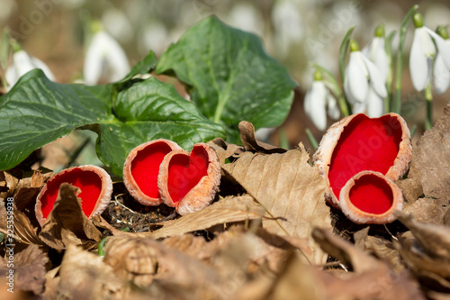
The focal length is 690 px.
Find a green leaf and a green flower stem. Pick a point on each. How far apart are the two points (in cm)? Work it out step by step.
Green leaf: at (229, 76), depth ≈ 29.5 cm
Green flower stem: at (400, 59), depth ≈ 32.0 cm
Difference across the image ≈ 8.0 cm
Depth difference = 32.0 - 29.5 = 2.5 cm
Distance = √(difference across the image² + depth difference²) = √(8.0² + 2.5²) = 8.4 cm
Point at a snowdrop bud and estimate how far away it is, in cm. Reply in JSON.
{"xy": [421, 54], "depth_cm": 29.4}
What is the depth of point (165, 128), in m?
0.248
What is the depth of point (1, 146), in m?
0.230
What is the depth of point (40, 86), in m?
0.253
